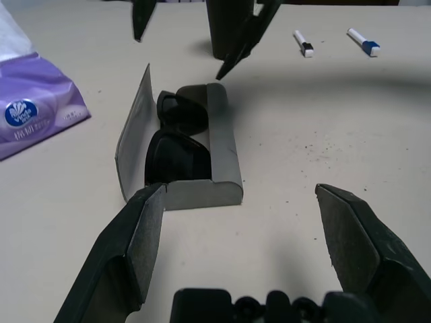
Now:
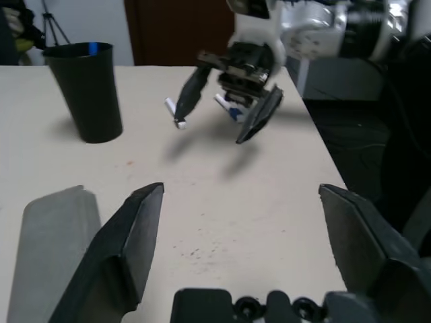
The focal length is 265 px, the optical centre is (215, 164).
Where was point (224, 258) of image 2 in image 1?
[335, 157]
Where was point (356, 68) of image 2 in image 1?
out of view
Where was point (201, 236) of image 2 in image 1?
[314, 137]
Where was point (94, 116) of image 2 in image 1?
[230, 33]
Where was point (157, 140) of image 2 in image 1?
[282, 64]
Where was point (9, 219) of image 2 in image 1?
hidden
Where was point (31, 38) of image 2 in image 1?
out of view
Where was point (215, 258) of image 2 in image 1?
[326, 155]
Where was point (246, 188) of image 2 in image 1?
[369, 110]
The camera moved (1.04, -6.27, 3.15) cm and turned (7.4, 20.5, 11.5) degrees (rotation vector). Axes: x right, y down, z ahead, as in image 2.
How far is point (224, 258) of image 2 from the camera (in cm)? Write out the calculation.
Same point in image 1: (335, 157)
Lens distortion: small
With the camera's turn undone = (335, 157) rotated by (-7.4, -20.5, -11.5) degrees = (233, 178)
Disparity in y = 178 - 258 = -80 px
Pixels from centre = 178 - 164 = 14 px
Depth = (focal length × move down - pixels from centre × move ahead) / disparity = (265 × (-6.27) - 14 × 3.15) / (-80) = (-1661.55 - 44.1) / (-80) = -1705.65 / (-80) = 21.3 cm
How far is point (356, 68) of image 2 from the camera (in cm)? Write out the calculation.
Same point in image 1: out of view, so can't triangulate
Depth ≈ 196.8 cm
